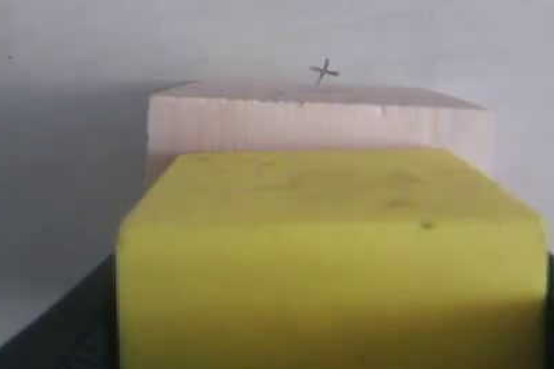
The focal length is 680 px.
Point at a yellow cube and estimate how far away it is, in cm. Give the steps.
Location: (330, 307)
Endpoints: (119, 307), (543, 307)
Size in pixels = 543 − 119 = 424 px
Physical size ≈ 5.6 cm
Depth = focal length × physical size / size in pixels = 680 × 5.6 / 424 = 9.0 cm
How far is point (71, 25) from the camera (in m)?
0.230
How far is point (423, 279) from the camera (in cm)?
9.1
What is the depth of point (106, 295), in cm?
9.5
